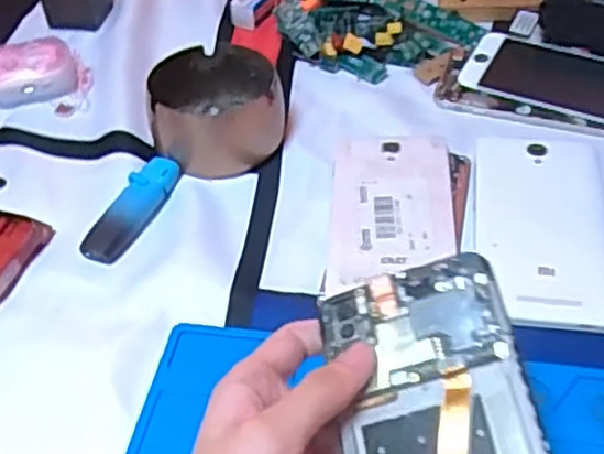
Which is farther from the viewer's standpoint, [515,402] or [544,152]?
[544,152]

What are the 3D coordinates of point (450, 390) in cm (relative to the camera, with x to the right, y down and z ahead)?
(5.4, 5.9, 28.6)

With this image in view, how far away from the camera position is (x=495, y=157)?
1.622ft

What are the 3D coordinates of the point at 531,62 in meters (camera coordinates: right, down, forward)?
(0.166, -0.119, 0.568)

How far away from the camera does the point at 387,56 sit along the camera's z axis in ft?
1.93

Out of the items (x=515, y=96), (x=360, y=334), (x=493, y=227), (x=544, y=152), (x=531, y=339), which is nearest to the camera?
(x=360, y=334)

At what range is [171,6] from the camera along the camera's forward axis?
654mm

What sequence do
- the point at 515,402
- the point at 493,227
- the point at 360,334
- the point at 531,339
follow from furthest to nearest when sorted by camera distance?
the point at 493,227, the point at 531,339, the point at 360,334, the point at 515,402

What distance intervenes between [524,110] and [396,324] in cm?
28.9

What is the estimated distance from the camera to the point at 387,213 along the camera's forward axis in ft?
1.50

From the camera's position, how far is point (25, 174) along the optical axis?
518mm

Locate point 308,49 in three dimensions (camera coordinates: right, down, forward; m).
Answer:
(0.005, -0.133, 0.588)

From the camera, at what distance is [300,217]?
470 mm

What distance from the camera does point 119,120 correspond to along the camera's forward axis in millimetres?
538

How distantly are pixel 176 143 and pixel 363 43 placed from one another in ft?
0.58

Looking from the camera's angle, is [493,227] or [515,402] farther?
[493,227]

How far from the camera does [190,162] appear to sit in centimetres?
50.5

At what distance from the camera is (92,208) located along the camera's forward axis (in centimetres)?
47.7

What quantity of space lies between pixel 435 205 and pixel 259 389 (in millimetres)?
203

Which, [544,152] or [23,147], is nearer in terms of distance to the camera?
[544,152]

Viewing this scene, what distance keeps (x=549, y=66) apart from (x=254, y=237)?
10.17 inches

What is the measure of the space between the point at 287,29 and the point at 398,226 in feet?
0.74

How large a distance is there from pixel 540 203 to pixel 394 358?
207 millimetres
